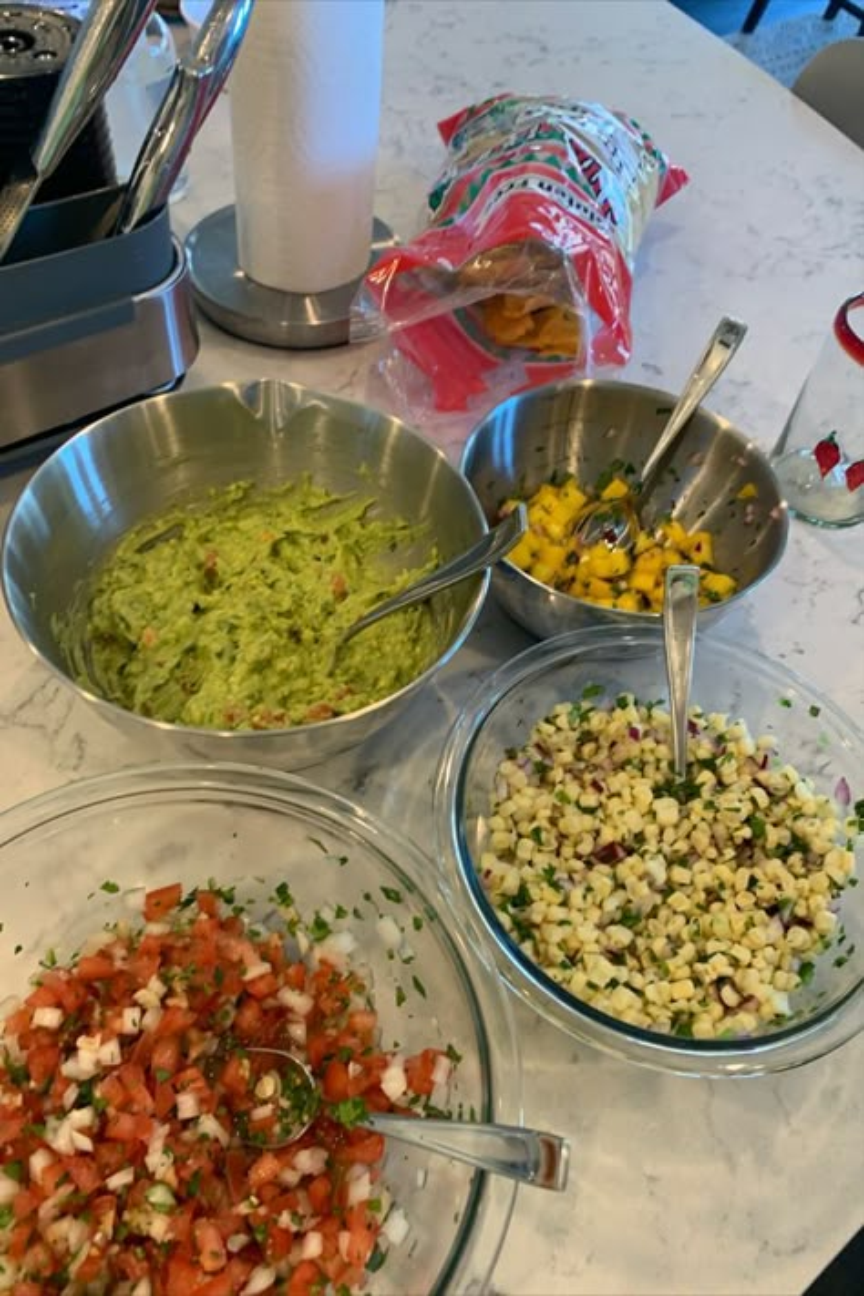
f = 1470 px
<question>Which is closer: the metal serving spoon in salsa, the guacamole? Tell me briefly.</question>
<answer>The metal serving spoon in salsa is in front.</answer>
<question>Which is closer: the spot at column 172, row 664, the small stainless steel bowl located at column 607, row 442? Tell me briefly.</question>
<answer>The spot at column 172, row 664 is in front.</answer>
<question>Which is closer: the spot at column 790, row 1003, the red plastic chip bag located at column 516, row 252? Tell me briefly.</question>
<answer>The spot at column 790, row 1003 is in front.</answer>
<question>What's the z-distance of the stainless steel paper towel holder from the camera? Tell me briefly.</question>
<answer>That's 1134 millimetres.</answer>
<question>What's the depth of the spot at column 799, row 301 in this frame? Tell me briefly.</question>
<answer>The camera is 1262 millimetres from the spot at column 799, row 301.</answer>
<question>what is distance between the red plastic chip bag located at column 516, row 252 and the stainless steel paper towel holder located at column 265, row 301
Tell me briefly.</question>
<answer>It's about 205 millimetres.</answer>
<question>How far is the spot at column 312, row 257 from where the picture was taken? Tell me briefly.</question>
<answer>The depth is 1117 millimetres.</answer>
